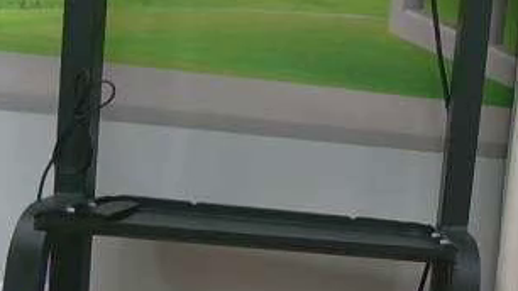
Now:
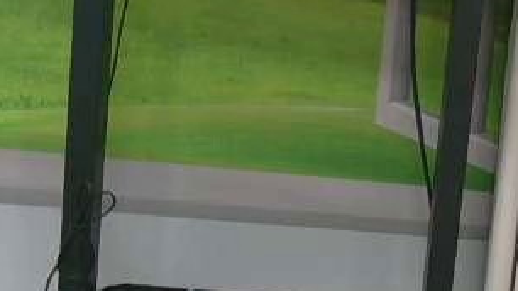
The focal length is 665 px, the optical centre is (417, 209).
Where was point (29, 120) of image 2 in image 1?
[24, 21]
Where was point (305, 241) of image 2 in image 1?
[315, 155]
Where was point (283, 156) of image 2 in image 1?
[292, 64]
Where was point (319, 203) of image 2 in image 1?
[329, 115]
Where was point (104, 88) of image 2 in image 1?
out of view
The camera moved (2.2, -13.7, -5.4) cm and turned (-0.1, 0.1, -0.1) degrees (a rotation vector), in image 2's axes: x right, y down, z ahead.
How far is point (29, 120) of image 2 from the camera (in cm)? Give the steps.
Match in image 1: (24, 21)
Lens distortion: small
Without the rotation = (24, 21) rotated by (0.1, -0.1, 0.1) degrees = (23, 19)
Shift in y = 19 − 120 = -101 px
Pixels from centre = 19 − 209 = -190 px
Depth = (focal length × move down − pixels from centre × move ahead) / shift = (665 × (-13.7) − (-190) × (-5.4)) / (-101) = (-9110.5 − 1026) / (-101) = -10136.5 / (-101) = 100.4 cm
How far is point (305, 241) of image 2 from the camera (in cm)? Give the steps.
Match in image 1: (315, 155)
Lens distortion: small
Without the rotation = (315, 155) rotated by (0.1, -0.1, 0.1) degrees = (314, 154)
Shift in y = 154 − 241 = -87 px
Pixels from centre = 154 − 209 = -55 px
Depth = (focal length × move down − pixels from centre × move ahead) / shift = (665 × (-13.7) − (-55) × (-5.4)) / (-87) = (-9110.5 − 297) / (-87) = -9407.5 / (-87) = 108.1 cm
